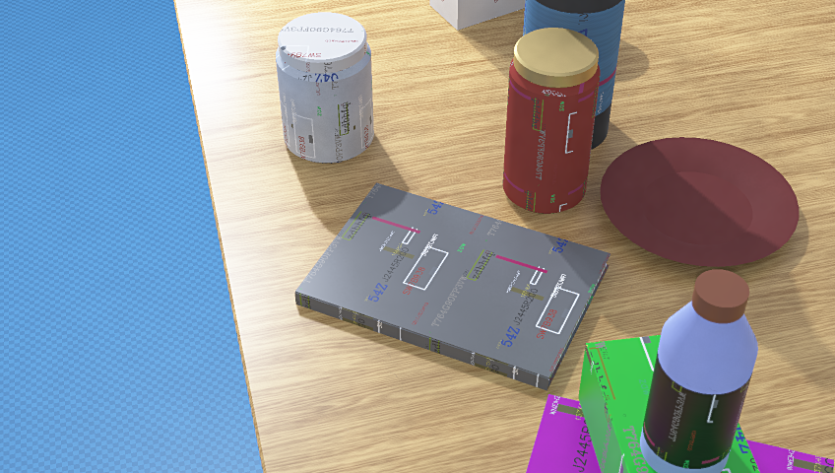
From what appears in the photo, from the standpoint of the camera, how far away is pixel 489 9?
1295 millimetres

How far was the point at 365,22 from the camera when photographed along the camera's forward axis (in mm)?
1302

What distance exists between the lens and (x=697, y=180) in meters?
1.101

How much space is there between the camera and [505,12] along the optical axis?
1309 mm

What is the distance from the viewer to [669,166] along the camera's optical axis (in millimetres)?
1111

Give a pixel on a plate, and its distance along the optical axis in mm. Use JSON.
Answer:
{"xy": [699, 201], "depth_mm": 1080}

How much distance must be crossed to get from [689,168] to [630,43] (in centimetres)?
21.3

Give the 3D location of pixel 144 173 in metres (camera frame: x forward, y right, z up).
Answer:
(2.336, -0.530, 0.121)

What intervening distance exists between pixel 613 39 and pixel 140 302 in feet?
4.079

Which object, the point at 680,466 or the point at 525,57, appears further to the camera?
the point at 525,57

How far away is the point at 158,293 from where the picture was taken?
6.890 ft

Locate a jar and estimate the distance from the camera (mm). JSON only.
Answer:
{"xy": [325, 87], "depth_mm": 1060}

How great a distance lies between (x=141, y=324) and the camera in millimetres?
2045

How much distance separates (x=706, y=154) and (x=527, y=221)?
189 mm

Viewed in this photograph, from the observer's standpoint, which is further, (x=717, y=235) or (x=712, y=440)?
(x=717, y=235)

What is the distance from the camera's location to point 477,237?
3.381ft

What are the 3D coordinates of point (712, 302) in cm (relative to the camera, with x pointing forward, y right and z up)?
(66.4, 16.3, -3.6)

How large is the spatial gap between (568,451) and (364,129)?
401mm

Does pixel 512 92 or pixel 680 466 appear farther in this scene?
pixel 512 92
